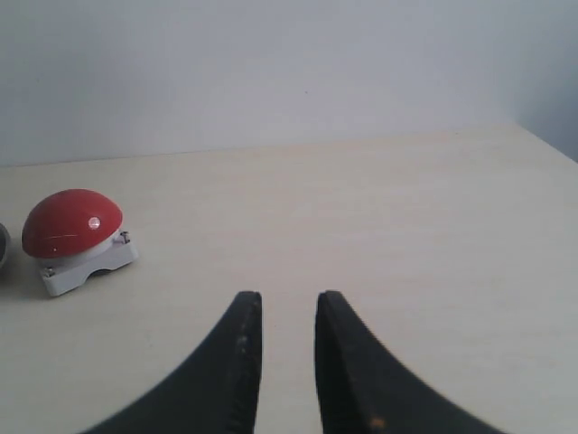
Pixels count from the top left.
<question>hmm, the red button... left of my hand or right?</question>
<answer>My answer: left.</answer>
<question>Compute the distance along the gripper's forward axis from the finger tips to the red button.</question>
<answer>0.280 m in the pointing direction.</answer>
